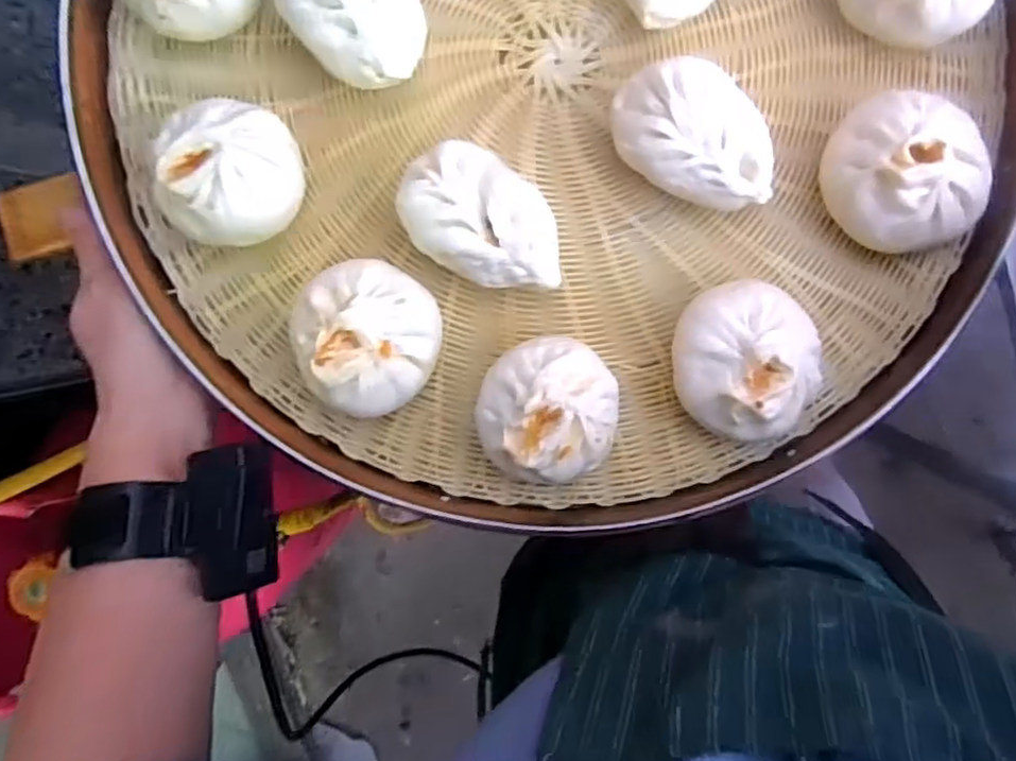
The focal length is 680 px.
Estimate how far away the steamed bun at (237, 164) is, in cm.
34.3
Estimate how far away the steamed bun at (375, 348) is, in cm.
34.7
